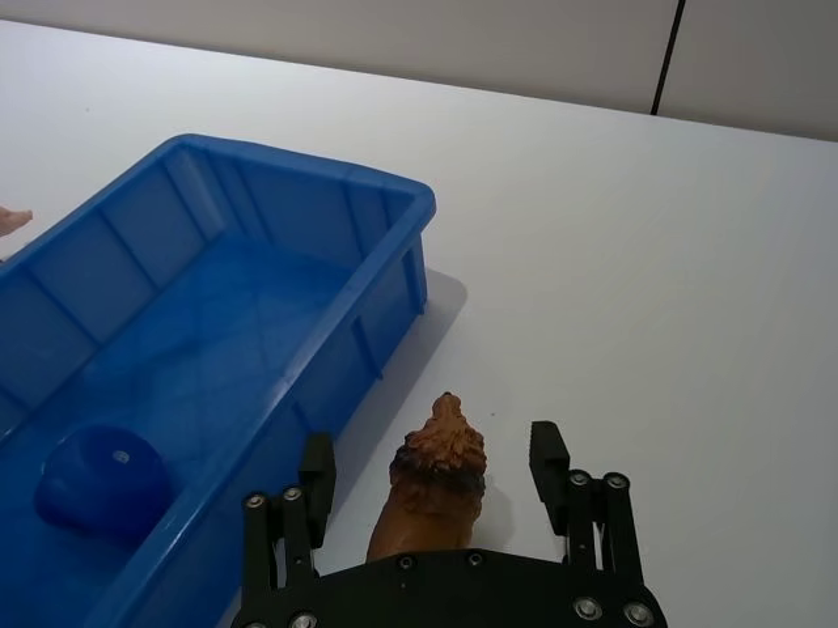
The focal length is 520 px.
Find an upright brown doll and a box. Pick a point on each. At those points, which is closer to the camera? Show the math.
Upright brown doll: pixel (431, 504), depth ≈ 16.4 cm
Box: pixel (303, 170), depth ≈ 27.0 cm
Compare the depths: 16.4 < 27.0
Closer to the camera: upright brown doll
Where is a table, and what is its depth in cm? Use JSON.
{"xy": [655, 263], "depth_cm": 29.3}
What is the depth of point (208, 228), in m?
0.339
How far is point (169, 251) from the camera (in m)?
0.318
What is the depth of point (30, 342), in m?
0.259
